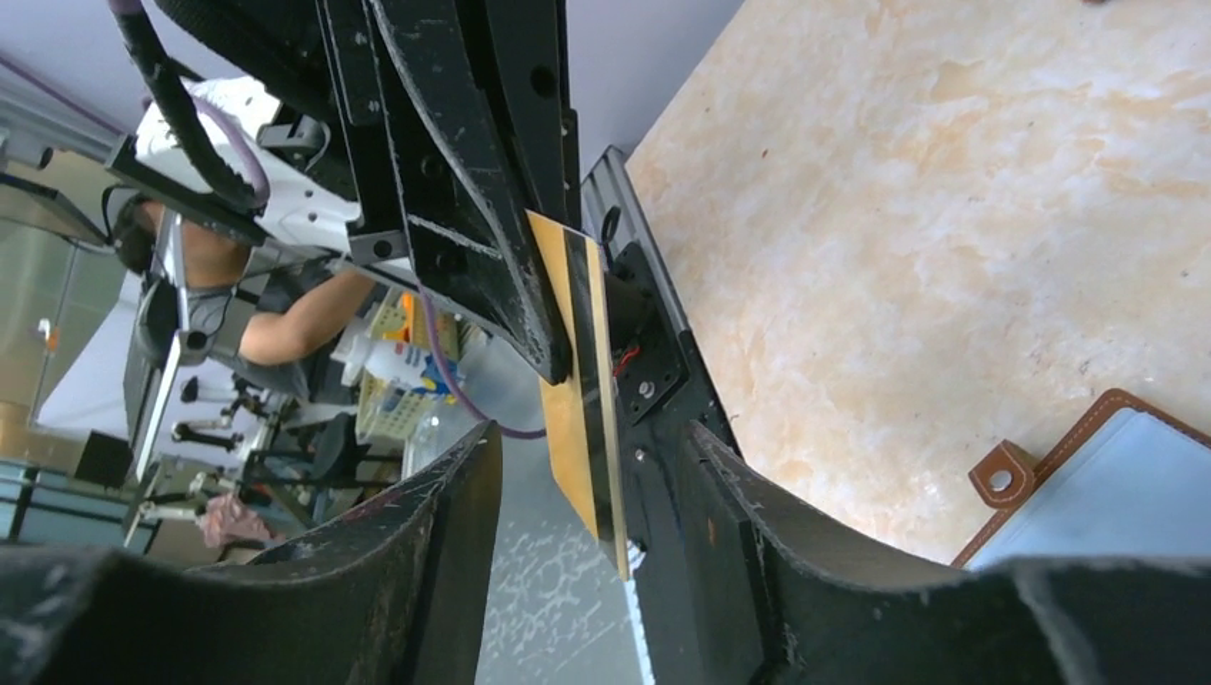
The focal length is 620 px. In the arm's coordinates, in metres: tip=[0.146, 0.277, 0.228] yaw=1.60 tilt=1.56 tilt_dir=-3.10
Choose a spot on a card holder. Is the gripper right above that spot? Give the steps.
Card holder: pixel (1007, 477)
Spot straight below the gripper: (1009, 601)
Offset right in the image ≈ 0.028 m
Offset up in the image ≈ 0.035 m
Image right, in the arm's axes = (cos(yaw), sin(yaw)) = (cos(1.60), sin(1.60)) = (-0.029, 1.000)
Image up, in the arm's axes = (-sin(yaw), cos(yaw)) = (-1.000, -0.029)
Move = offset right * image right + offset up * image up = 0.028 * (-0.029, 1.000) + 0.035 * (-1.000, -0.029) = (-0.036, 0.027) m
New position = tip + move = (0.146, 0.277) + (-0.036, 0.027) = (0.110, 0.304) m
Length of the move = sqrt((-0.036)^2 + 0.027^2) = 0.045 m
Lined up (within 0.02 m)? 0.045 >= 0.02, so no
